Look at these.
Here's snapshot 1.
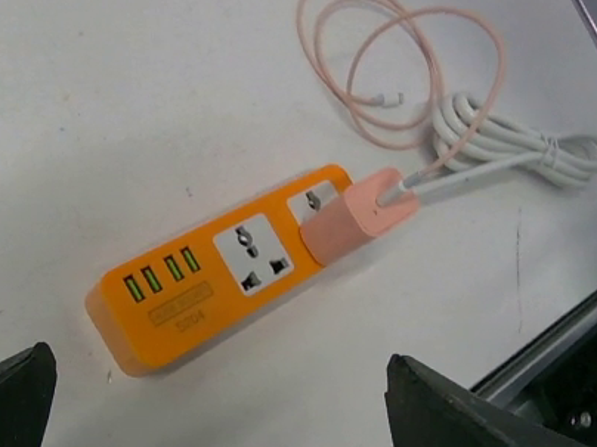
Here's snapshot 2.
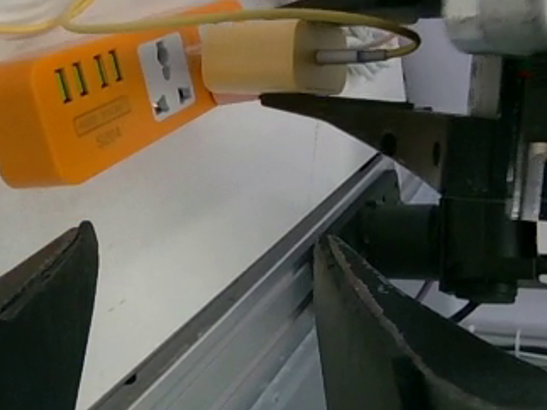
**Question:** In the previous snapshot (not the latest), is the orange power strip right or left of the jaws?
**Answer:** left

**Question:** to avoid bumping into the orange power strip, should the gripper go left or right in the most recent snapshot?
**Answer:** right

